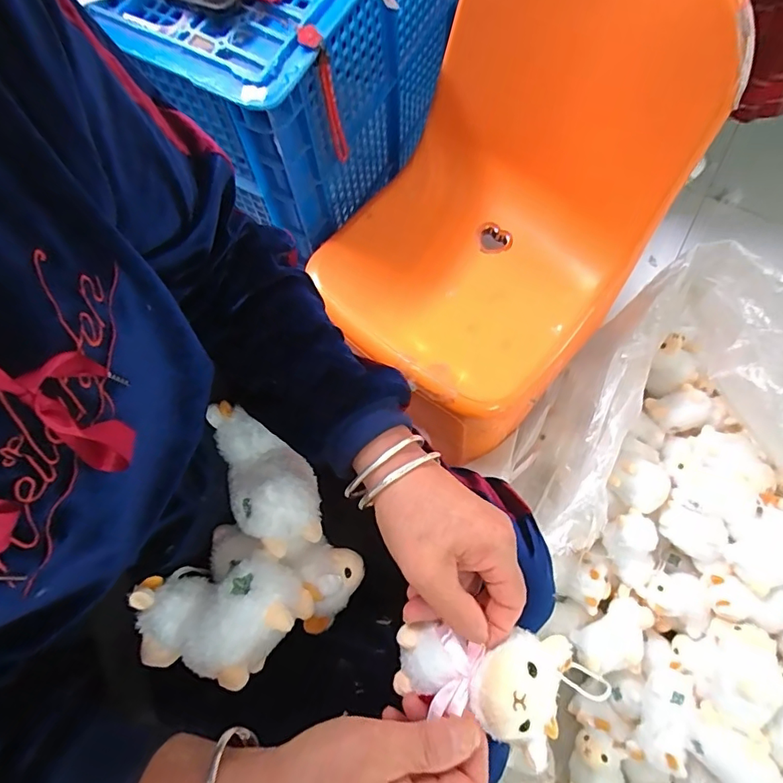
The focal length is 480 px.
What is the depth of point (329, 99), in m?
0.492
